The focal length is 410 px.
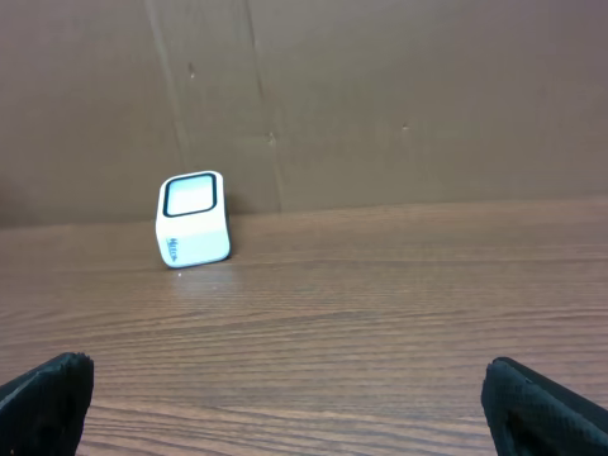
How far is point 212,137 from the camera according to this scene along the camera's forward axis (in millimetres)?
652

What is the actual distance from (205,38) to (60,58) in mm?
251

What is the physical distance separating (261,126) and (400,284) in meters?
0.329

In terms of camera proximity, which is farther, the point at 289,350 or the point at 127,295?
the point at 127,295

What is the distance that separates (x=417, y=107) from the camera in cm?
58.2

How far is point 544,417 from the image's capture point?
7.5 cm

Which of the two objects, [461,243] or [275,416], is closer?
[275,416]

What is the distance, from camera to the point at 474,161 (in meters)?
0.604

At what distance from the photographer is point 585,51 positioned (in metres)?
0.520

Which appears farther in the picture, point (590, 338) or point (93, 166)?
point (93, 166)

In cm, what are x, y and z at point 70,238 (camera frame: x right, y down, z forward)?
(-40.9, 1.9, 70.1)

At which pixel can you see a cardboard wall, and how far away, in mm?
(459, 103), 571 mm

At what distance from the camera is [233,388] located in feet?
1.139

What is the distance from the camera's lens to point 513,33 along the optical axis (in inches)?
20.60

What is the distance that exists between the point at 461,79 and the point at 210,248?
406mm

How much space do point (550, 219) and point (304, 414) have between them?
1.378 ft

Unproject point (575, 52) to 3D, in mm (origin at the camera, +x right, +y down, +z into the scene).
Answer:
(341, -220, 523)

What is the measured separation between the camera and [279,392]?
0.338 metres
